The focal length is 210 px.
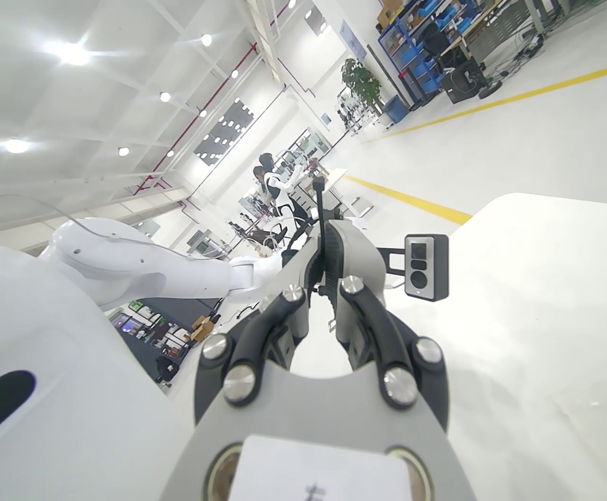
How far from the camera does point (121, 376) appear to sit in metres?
0.20

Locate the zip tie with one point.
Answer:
(321, 223)

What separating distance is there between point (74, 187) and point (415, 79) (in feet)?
24.16

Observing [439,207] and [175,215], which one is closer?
[439,207]

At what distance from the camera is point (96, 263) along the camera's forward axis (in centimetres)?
29.1

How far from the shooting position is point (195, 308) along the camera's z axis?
13.855 feet

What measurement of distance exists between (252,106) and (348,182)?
13.826 ft

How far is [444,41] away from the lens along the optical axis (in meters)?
3.31

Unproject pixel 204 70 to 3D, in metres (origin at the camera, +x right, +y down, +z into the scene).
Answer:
(-2.919, -4.065, 5.247)

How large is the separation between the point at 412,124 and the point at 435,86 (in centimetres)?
91.8

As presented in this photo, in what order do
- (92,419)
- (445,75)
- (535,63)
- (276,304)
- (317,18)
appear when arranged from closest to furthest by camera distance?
1. (276,304)
2. (92,419)
3. (535,63)
4. (445,75)
5. (317,18)

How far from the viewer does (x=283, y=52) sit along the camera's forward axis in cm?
592.4

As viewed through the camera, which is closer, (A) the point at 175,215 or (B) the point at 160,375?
(B) the point at 160,375

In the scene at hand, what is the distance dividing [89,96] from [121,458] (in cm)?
587.3

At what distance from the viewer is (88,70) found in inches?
135.87

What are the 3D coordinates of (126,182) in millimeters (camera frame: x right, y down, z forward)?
(-4993, -1330, 5417)

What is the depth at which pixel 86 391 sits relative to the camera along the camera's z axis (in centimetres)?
17.3

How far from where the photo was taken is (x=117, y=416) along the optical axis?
0.18m
